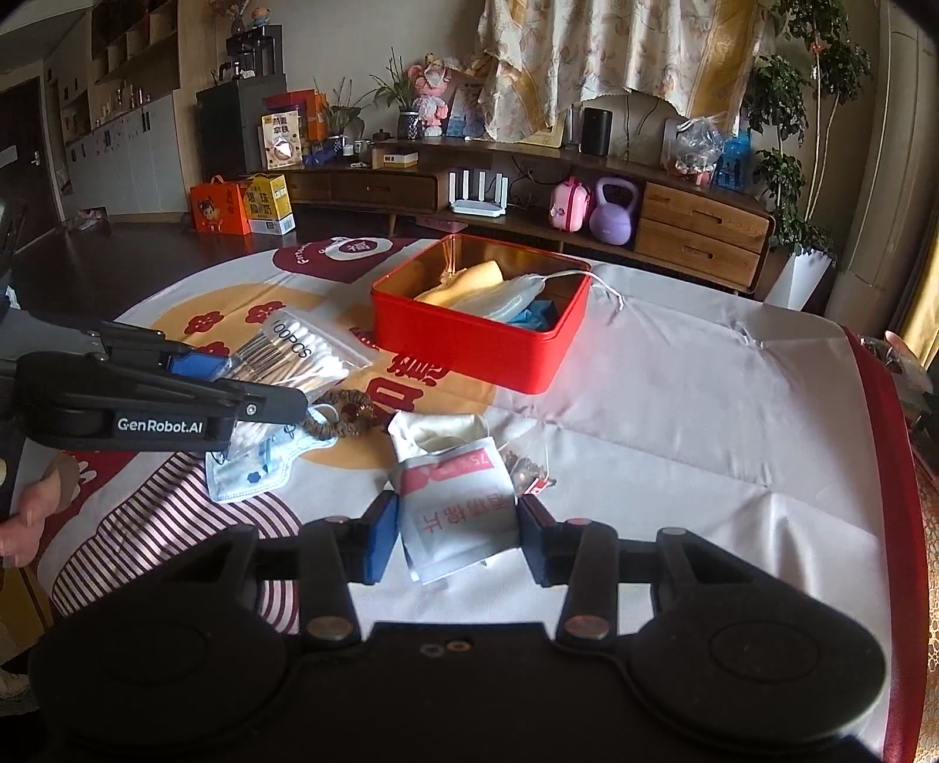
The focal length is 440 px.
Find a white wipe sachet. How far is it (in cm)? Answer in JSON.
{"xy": [460, 507], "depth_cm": 13.2}
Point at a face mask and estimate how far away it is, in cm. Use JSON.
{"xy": [259, 470], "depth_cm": 28.8}
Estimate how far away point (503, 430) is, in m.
0.33
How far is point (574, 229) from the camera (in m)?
1.58
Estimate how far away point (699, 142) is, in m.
1.22
